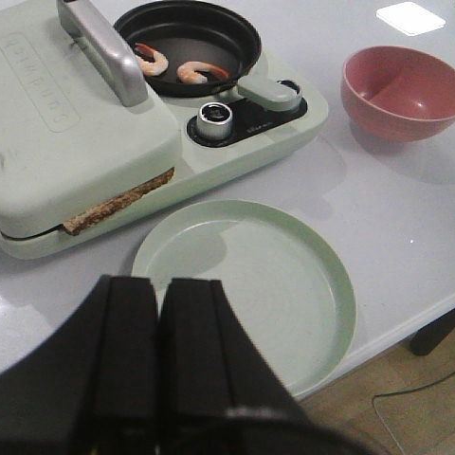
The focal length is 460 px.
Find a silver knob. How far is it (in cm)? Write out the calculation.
Location: (214, 118)
Edge pixels: (214, 102), (214, 139)
Span in the image = 139 - 102 = 37 px
Real span ≈ 3.6 cm
Depth = focal length * real span / span in the image = 460 * 3.6 / 37 = 44.8 cm
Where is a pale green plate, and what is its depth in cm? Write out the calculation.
Location: (286, 283)
Edge pixels: (167, 217), (349, 344)
Span in the image = sqrt((349 - 167)^2 + (344 - 217)^2) = 222 px
Real span ≈ 18.2 cm
Depth = focal length * real span / span in the image = 460 * 18.2 / 222 = 37.7 cm
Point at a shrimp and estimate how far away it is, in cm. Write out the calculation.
Location: (190, 70)
Edge pixels: (176, 72), (227, 72)
Span in the image = 227 - 176 = 51 px
Real span ≈ 5.6 cm
Depth = focal length * real span / span in the image = 460 * 5.6 / 51 = 50.5 cm
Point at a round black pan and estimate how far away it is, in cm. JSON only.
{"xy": [190, 30], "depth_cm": 56.3}
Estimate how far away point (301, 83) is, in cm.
49.8
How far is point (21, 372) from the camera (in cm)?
7.5
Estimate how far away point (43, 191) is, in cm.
34.2
